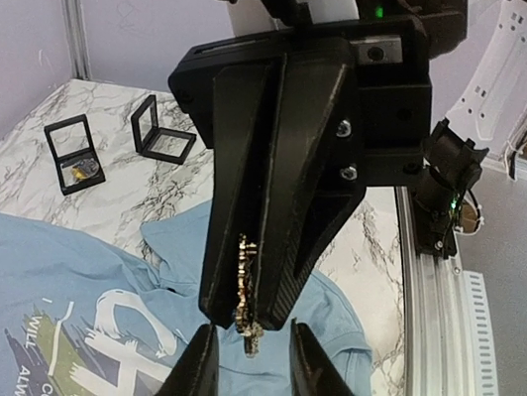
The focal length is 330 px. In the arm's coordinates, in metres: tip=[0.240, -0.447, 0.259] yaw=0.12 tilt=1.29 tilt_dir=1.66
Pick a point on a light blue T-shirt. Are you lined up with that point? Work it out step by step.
Light blue T-shirt: pixel (41, 309)
Where the gripper would land if lowered vertically: (254, 337)
Error right in the picture ~ -0.218 m
Error up in the picture ~ 0.085 m
Picture right, in the arm's axes = (cos(yaw), sin(yaw)) = (cos(0.12), sin(0.12)) = (0.993, 0.120)
Picture up, in the arm's axes = (-sin(yaw), cos(yaw)) = (-0.120, 0.993)
Move = error right * picture right + error up * picture up = -0.218 * (0.993, 0.120) + 0.085 * (-0.120, 0.993) = (-0.227, 0.058) m
New position = tip + move = (0.240, -0.447) + (-0.227, 0.058) = (0.013, -0.389) m
Length of the move = sqrt((-0.227)**2 + 0.058**2) = 0.234 m
Lined up (within 0.02 m)? 0.234 >= 0.02, so no
